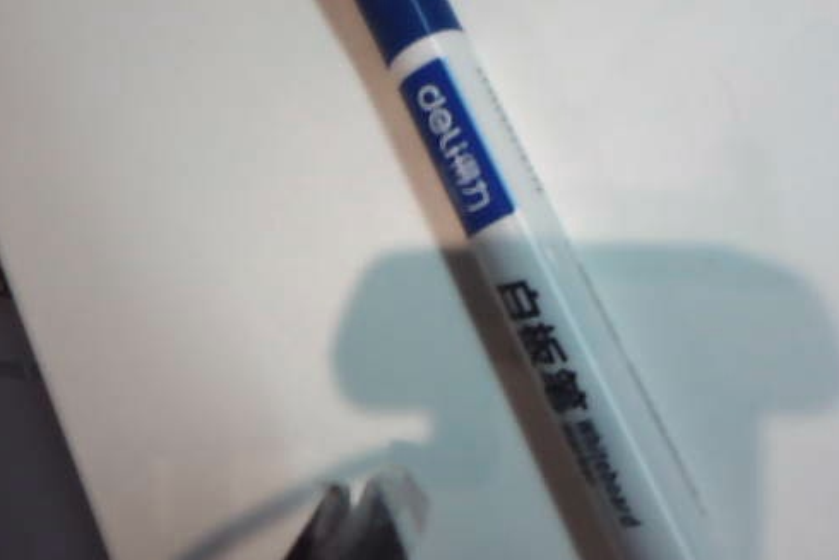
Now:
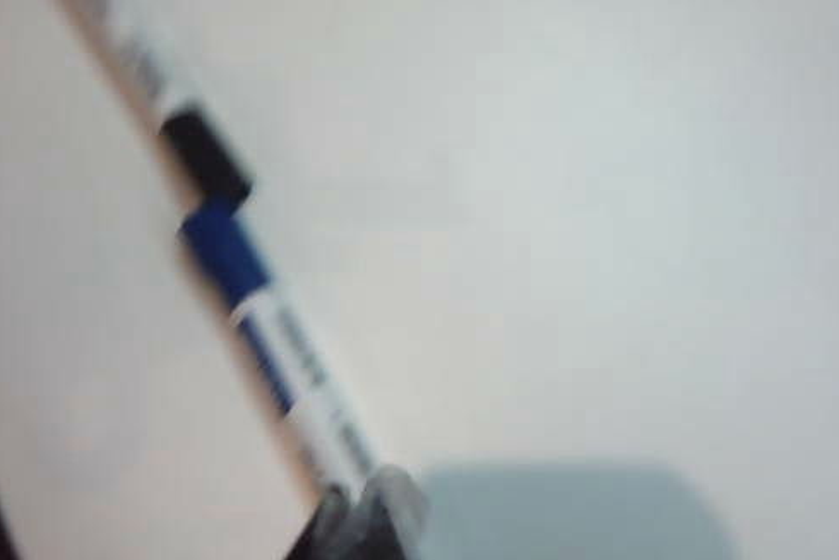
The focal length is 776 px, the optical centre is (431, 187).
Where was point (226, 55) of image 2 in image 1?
out of view
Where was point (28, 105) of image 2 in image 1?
out of view
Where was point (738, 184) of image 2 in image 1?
out of view
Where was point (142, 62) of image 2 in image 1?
out of view
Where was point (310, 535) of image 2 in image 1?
on the gripper
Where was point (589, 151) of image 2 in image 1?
out of view
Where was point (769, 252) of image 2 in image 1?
out of view
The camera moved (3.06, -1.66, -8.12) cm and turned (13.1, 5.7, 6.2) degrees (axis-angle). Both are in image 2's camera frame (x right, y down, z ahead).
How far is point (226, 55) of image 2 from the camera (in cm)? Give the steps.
Match in image 1: out of view, so can't triangulate
Estimated depth ≈ 25.1 cm
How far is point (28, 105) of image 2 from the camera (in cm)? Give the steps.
Match in image 1: out of view, so can't triangulate
Estimated depth ≈ 24.7 cm
